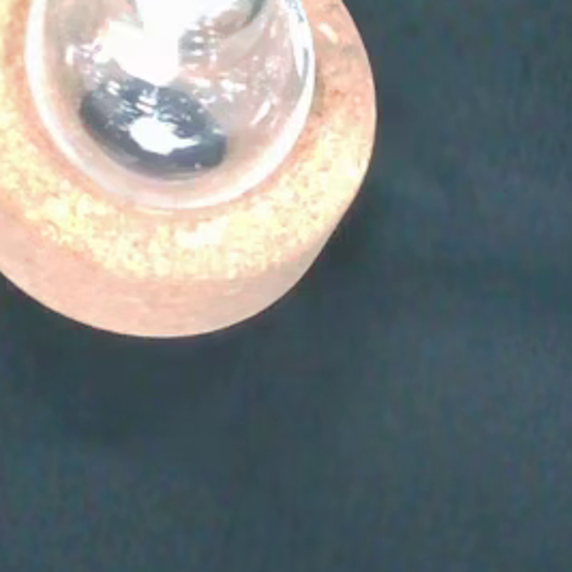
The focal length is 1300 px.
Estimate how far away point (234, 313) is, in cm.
25.1
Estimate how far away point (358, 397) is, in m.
0.261
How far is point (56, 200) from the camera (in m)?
0.223
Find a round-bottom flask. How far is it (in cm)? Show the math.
Location: (168, 31)
Edge pixels: (26, 64), (313, 64)
Size in pixels = 313 - 26 = 287 px
Actual size ~ 5.0 cm
Distance = focal length * actual size / size in pixels = 1300 * 5.0 / 287 = 22.6 cm
